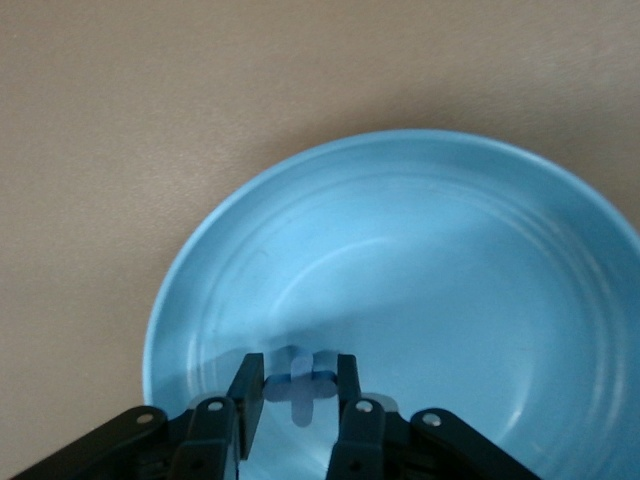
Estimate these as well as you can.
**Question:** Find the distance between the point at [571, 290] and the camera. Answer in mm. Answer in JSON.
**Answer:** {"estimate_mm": 152}

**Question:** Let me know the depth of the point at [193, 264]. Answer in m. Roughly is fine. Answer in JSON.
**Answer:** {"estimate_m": 0.15}

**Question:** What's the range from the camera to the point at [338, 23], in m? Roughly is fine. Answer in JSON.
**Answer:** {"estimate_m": 0.15}

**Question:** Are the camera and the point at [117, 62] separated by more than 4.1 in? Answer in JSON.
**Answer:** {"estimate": true}

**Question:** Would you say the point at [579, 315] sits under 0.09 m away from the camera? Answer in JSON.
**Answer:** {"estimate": false}

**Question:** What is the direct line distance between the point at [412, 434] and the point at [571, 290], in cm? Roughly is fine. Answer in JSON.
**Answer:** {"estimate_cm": 9}

